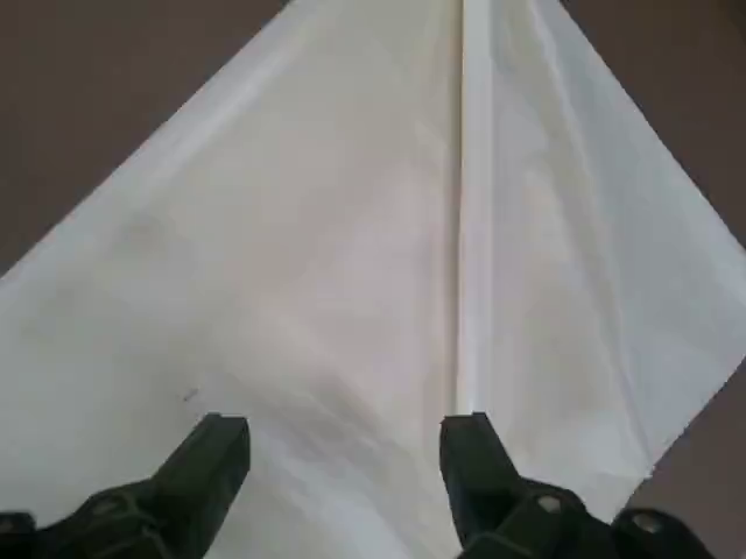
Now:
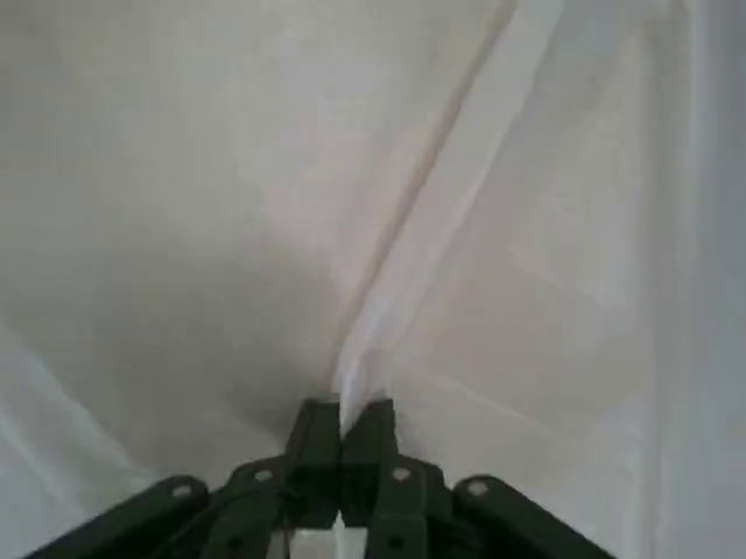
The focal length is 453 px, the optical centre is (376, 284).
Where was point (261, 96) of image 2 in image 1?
[372, 232]
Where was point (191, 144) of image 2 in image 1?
[347, 265]
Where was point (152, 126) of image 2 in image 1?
[328, 263]
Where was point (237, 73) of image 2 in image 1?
[359, 225]
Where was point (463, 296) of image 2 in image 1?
[493, 297]
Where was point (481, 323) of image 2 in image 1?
[506, 308]
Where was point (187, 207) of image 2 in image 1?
[353, 295]
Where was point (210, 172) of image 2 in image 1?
[359, 276]
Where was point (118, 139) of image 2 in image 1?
[315, 273]
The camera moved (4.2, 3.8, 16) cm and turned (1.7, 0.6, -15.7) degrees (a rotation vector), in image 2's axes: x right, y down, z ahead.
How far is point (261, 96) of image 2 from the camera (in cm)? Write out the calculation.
Same point in image 1: (372, 232)
Lens distortion: small
With the camera's turn undone = (372, 232) rotated by (-1.7, -0.6, 15.7) degrees = (380, 246)
Shift in y = 246 - 96 = 150 px
Pixels from centre = 246 - 284 = -38 px
Depth = (focal length * move down - pixels from centre * move ahead) / shift = (453 * 3.8 - (-38) * 16) / 150 = (1721.4 - (-608)) / 150 = 2329.4 / 150 = 15.5 cm
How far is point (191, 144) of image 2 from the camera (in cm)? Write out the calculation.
Same point in image 1: (347, 265)
Lens distortion: small
With the camera's turn undone = (347, 265) rotated by (-1.7, -0.6, 15.7) degrees = (347, 270)
Shift in x = 347 - 191 = 156 px
Pixels from centre = 347 - 376 = -29 px
Depth = (focal length * move right - pixels from centre * move ahead) / shift = (453 * 4.2 - (-29) * 16) / 156 = (1902.6 - (-464)) / 156 = 2366.6 / 156 = 15.2 cm
